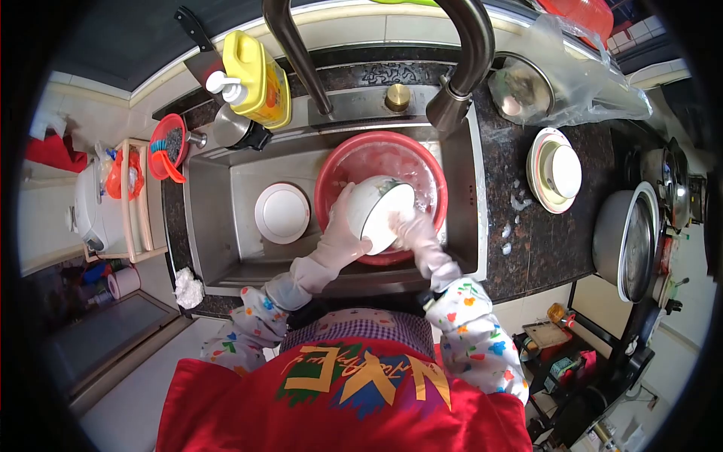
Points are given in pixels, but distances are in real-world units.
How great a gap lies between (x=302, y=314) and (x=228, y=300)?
11.56 inches

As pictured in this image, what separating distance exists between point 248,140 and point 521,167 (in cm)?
62.8

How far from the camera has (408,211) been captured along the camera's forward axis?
1.524 feet

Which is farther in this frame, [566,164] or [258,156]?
[258,156]

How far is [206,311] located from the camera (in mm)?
506

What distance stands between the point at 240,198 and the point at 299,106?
39.3 cm

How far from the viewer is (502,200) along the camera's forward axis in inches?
18.02

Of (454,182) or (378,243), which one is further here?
(454,182)

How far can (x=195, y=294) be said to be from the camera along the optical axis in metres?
0.47

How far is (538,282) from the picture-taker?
0.48 m

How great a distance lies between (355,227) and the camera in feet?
1.23

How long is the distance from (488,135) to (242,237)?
2.498 ft

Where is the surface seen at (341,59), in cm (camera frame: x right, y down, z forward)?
(-12.4, -69.5, 78.2)

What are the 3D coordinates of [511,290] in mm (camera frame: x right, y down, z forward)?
(354, 165, 486)

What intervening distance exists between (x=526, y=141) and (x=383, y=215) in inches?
15.63

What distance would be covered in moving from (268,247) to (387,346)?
54.2 cm

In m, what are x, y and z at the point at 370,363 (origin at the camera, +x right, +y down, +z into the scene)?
(0.000, 0.150, 0.216)

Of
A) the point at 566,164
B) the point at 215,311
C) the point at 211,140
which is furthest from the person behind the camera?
the point at 215,311

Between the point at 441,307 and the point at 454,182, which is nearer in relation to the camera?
the point at 441,307

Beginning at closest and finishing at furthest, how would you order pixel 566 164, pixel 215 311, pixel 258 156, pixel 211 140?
pixel 566 164
pixel 211 140
pixel 215 311
pixel 258 156

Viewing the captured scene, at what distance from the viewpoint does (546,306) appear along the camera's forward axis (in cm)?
122.1

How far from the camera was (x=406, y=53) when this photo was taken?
0.41 m

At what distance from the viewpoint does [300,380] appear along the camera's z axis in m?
0.18
